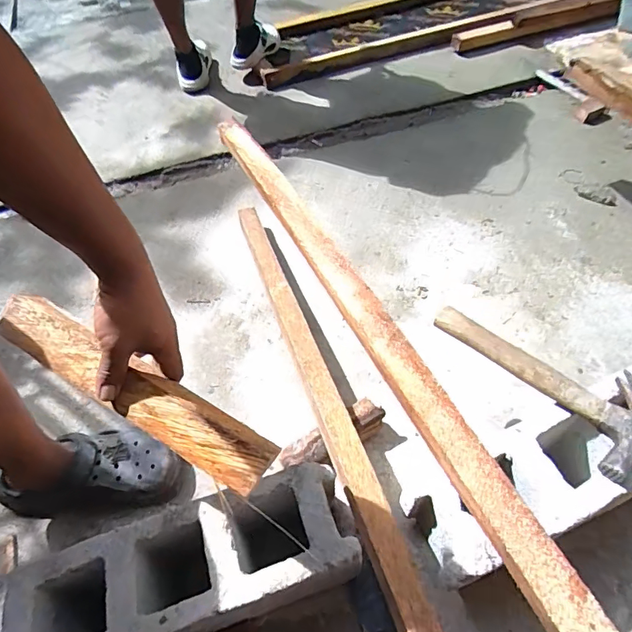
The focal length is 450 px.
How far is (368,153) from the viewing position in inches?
48.67

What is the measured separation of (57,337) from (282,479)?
0.294 metres

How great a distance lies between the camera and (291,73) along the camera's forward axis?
148.6cm

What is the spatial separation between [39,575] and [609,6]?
2.163 m

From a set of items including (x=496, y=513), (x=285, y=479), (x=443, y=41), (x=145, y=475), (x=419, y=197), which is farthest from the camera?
(x=443, y=41)

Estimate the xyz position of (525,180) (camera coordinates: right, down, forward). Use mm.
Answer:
(523, -339, 1120)

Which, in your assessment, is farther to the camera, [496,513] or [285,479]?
[285,479]

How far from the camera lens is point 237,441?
1.305 feet

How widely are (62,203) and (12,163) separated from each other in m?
0.041

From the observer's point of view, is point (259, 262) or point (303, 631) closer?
point (303, 631)

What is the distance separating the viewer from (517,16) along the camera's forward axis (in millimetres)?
1526

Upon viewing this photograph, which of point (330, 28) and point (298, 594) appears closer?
point (298, 594)

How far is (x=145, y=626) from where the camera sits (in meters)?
0.461

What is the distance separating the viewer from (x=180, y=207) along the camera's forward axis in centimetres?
117.5

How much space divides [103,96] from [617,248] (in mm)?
1586

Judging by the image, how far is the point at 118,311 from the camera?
1.267ft

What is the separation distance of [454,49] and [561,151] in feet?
2.015

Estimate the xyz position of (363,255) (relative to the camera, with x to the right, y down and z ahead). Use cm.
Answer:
(10.8, -13.8, 101.8)

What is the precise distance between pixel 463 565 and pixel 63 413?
708 millimetres

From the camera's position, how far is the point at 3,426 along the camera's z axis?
551 mm

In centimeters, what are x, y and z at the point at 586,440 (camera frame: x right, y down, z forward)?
(34.9, 16.0, 58.7)

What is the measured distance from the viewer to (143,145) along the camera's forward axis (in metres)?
1.365

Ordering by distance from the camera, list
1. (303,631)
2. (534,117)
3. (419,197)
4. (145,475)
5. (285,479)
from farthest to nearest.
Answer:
(534,117)
(419,197)
(145,475)
(303,631)
(285,479)
